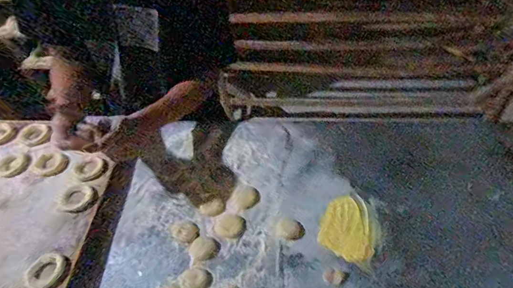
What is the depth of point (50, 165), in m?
0.801
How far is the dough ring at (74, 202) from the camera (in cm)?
75.2
